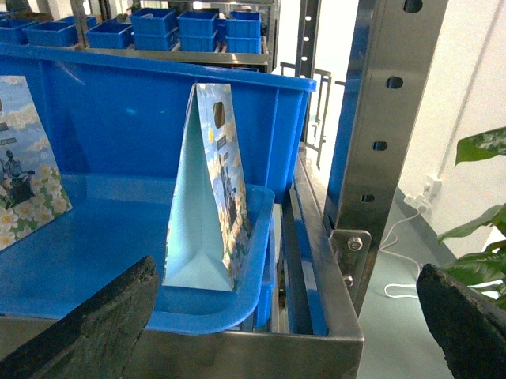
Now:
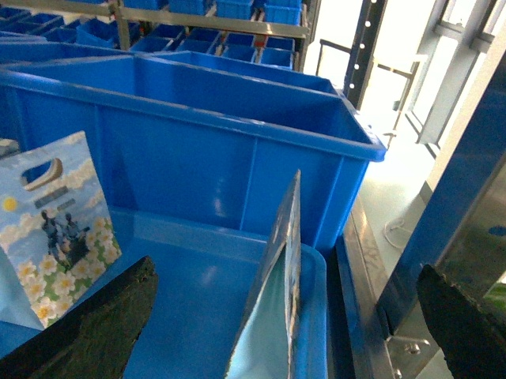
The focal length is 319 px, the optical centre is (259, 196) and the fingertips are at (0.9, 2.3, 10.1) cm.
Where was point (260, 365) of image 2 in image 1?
[202, 254]
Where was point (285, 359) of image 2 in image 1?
[221, 242]
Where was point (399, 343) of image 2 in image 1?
[342, 237]
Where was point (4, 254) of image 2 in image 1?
out of view
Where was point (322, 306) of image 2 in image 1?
[268, 218]
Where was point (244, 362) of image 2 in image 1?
[184, 249]
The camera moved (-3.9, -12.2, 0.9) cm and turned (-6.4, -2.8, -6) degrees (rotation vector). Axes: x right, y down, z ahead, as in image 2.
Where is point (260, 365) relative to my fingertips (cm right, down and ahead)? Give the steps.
Same point in image 1: (202, 254)
Lens distortion: small
With the camera's turn undone = (202, 254) rotated by (6.4, 2.8, 6) degrees = (215, 212)
Disparity in y = 212 - 365 = -153 px
Pixels from centre = 212 - 196 = 16 px
Depth = (focal length × move down - pixels from centre × move ahead) / disparity = (319 × (-12.2) - 16 × 0.9) / (-153) = (-3891.8 - 14.4) / (-153) = -3906.2 / (-153) = 25.5 cm
Right of the camera ≈ 0.1 cm
Down from the camera ≈ 13.7 cm
From the fingertips = (right, down, depth) - fingertips = (0.1, 13.7, 25.5) - (0.9, 2.3, 10.1) = (-0.8, 11.4, 15.4) cm
Between the fingers? no
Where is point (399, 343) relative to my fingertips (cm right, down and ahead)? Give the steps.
Same point in image 1: (342, 237)
Lens distortion: small
With the camera's turn undone = (342, 237) rotated by (6.4, 2.8, 6) degrees = (355, 211)
Disparity in y = 211 - 343 = -132 px
Pixels from centre = 211 - 196 = 15 px
Depth = (focal length × move down - pixels from centre × move ahead) / disparity = (319 × (-12.2) - 15 × 0.9) / (-132) = (-3891.8 - 13.5) / (-132) = -3905.3 / (-132) = 29.6 cm
Right of the camera = (x - centre x) × depth / focal length = (399 - 259) × 29.6 / 319 = 13.0 cm
Down from the camera = (y - centre y) × depth / focal length = (343 - 196) × 29.6 / 319 = 13.6 cm
From the fingertips = (right, down, depth) - fingertips = (13.0, 13.6, 29.6) - (0.9, 2.3, 10.1) = (12.1, 11.3, 19.5) cm
Between the fingers? no
